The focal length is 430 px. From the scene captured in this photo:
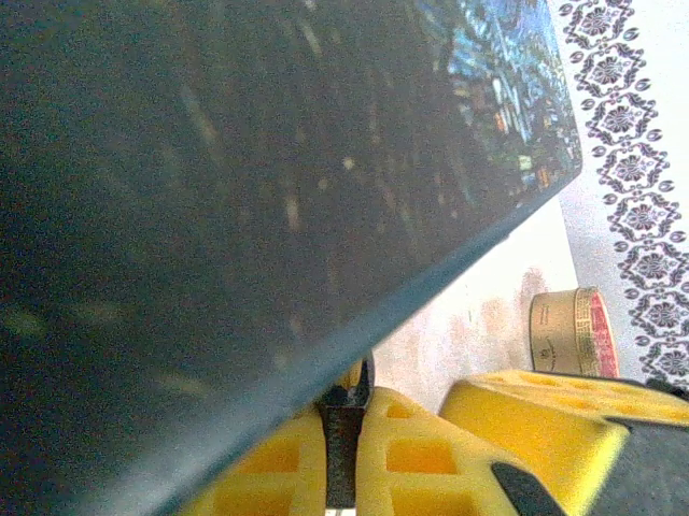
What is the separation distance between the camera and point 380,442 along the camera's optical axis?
0.230 feet

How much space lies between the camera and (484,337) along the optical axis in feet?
0.777

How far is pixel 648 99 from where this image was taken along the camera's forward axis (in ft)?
1.569

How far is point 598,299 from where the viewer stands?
32.1 centimetres

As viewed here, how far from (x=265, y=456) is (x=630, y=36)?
24.06 inches

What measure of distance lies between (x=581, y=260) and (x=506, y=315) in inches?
13.38

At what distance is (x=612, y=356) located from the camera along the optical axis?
331 mm

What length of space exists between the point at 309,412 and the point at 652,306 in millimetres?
571

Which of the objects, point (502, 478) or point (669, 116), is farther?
point (669, 116)

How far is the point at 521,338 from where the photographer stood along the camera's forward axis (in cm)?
28.6

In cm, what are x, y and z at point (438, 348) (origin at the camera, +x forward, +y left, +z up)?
(19.2, -4.6, -4.0)

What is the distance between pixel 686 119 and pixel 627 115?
2.19 inches

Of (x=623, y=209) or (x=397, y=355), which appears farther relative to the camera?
(x=623, y=209)

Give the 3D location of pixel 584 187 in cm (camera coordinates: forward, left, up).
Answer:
(52.7, -31.0, 9.3)

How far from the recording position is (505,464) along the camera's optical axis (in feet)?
0.206

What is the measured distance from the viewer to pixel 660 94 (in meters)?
0.472

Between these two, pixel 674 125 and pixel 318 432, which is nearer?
pixel 318 432
